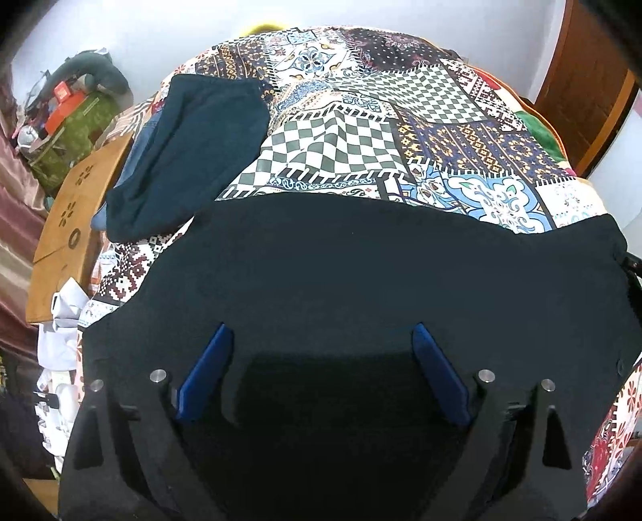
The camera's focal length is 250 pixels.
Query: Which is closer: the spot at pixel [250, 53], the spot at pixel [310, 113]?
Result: spot at pixel [310, 113]
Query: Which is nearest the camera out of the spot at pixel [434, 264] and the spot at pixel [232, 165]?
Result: spot at pixel [434, 264]
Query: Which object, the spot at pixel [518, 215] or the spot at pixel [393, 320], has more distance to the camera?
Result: spot at pixel [518, 215]
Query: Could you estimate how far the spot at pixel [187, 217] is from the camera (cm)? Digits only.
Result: 25.7
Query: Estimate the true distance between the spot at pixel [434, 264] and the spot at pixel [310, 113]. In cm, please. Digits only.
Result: 22.3
